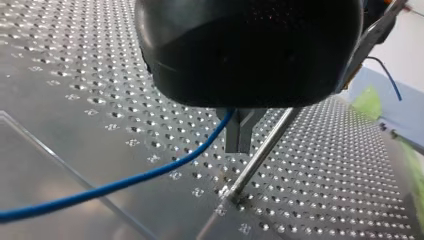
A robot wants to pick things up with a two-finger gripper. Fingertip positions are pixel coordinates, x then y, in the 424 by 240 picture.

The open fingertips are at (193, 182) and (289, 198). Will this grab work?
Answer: No

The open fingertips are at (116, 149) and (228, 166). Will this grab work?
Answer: Yes

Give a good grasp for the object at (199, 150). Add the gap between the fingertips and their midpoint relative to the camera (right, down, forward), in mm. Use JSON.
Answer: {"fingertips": [[128, 150], [218, 171]], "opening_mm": 56, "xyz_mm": [-22, 18, 175]}

